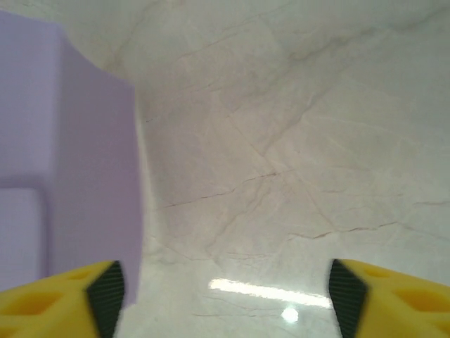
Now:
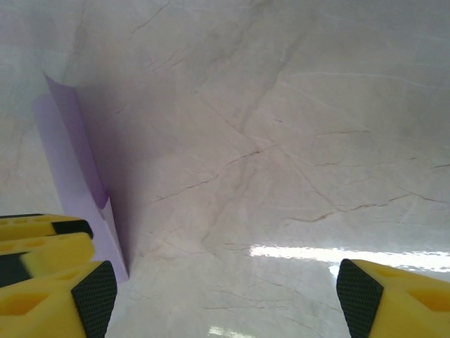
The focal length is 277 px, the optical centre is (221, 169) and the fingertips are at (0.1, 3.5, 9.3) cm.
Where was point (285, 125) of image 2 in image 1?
[302, 155]
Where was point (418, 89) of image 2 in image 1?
[409, 143]
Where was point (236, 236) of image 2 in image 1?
[241, 247]
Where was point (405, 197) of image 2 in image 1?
[391, 224]
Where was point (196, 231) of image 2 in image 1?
[202, 238]
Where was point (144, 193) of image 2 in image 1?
[155, 198]
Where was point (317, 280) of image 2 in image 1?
[310, 292]
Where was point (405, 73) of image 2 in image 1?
[401, 130]
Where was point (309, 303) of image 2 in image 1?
[299, 313]
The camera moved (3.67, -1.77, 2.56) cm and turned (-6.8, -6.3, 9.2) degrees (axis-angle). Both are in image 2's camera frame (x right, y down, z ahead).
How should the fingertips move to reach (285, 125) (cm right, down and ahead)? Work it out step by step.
In image 1: (302, 155)
Lens distortion: small
Corrected for the turn = (302, 155) rotated by (6.8, 6.3, -9.2) degrees = (332, 104)
Disparity in x = 332 - 285 = 47 px
Pixels from centre = 332 - 221 = 111 px
Depth = (focal length * move right - pixels from centre * move ahead) / disparity = (277 * 3.67 - 111 * 2.56) / 47 = (1016.59 - 284.16) / 47 = 732.43 / 47 = 15.6 cm
Right of the camera = (x - centre x) * depth / focal length = (285 - 221) * 15.6 / 277 = 3.6 cm
Down from the camera = (y - centre y) * depth / focal length = (125 - 169) * 15.6 / 277 = -2.5 cm
From the fingertips = (right, down, depth) - fingertips = (3.6, -2.5, 15.6) - (0.1, 3.5, 9.3) = (3.5, -6.0, 6.3) cm
Would the fingertips close on that exact spot? no
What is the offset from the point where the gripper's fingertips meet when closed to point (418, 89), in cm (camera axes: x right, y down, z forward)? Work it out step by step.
In image 1: (409, 143)
Lens distortion: small
Corrected for the turn = (409, 143) rotated by (6.8, 6.3, -9.2) degrees = (453, 69)
Disparity in x = 453 - 418 = 35 px
Pixels from centre = 453 - 221 = 232 px
Depth = (focal length * move right - pixels from centre * move ahead) / disparity = (277 * 3.67 - 232 * 2.56) / 35 = (1016.59 - 593.92) / 35 = 422.67 / 35 = 12.1 cm
Right of the camera = (x - centre x) * depth / focal length = (418 - 221) * 12.1 / 277 = 8.6 cm
Down from the camera = (y - centre y) * depth / focal length = (89 - 169) * 12.1 / 277 = -3.5 cm
From the fingertips = (right, down, depth) - fingertips = (8.6, -3.5, 12.1) - (0.1, 3.5, 9.3) = (8.5, -7.0, 2.8) cm
Would the fingertips close on that exact spot? no
